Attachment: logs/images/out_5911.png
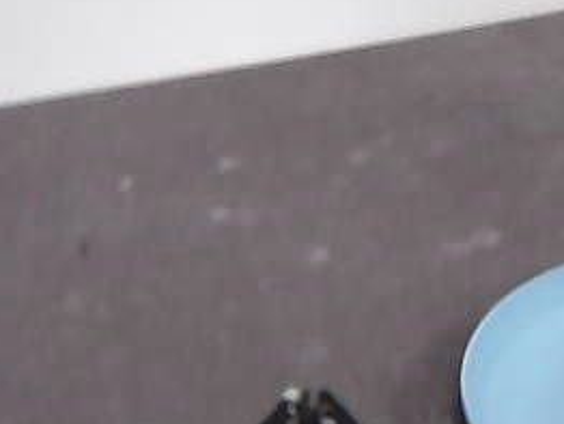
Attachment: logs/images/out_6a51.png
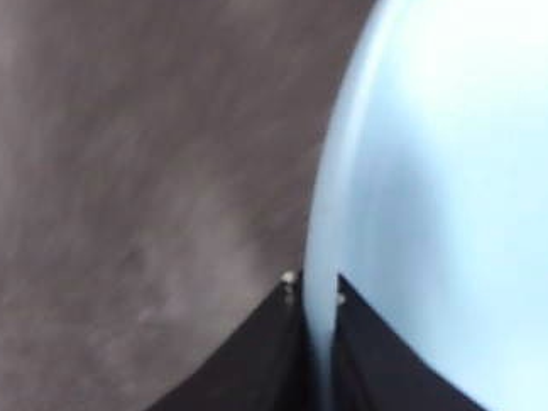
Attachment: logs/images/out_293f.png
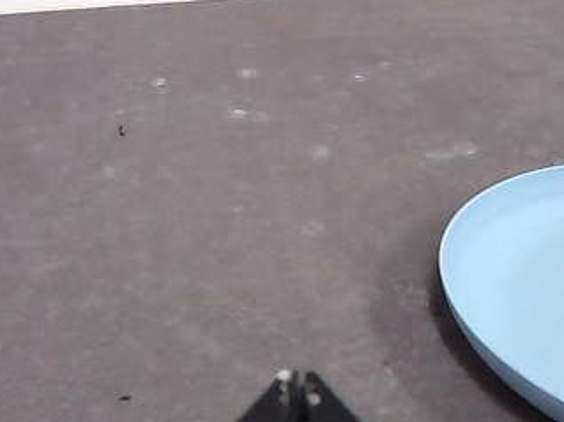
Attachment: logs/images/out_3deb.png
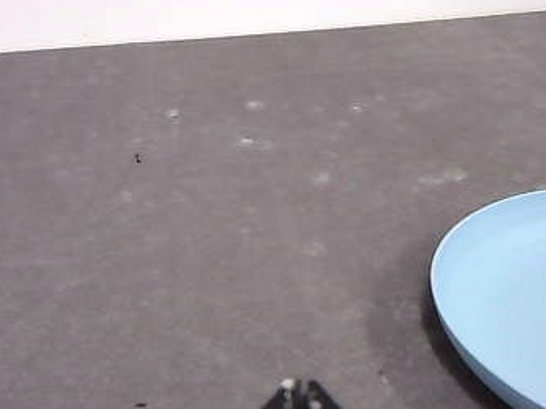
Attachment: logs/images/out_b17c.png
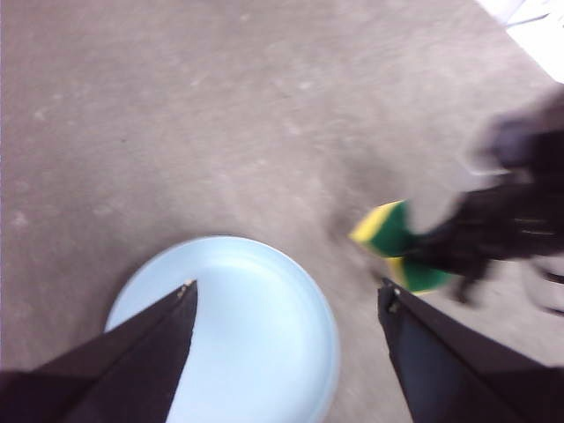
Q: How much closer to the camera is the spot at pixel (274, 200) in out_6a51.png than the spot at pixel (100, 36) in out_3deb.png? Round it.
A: 21 inches
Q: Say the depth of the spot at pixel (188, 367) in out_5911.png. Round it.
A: 17 inches
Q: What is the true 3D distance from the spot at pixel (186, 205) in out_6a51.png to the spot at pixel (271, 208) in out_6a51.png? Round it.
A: 1 inch
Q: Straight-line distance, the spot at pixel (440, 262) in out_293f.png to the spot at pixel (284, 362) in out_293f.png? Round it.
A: 3 inches
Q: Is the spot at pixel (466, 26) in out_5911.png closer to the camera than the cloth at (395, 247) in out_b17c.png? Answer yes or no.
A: no
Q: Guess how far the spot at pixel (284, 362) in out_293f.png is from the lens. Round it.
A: 13 inches
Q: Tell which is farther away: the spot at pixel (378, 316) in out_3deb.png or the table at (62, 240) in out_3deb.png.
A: the table at (62, 240) in out_3deb.png
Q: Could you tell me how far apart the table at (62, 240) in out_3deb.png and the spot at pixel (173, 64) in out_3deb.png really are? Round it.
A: 12 inches
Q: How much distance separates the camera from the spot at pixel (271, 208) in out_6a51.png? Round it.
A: 8 inches
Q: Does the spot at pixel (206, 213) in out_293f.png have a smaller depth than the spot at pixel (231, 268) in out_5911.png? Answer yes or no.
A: yes
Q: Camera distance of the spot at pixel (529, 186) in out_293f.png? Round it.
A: 15 inches
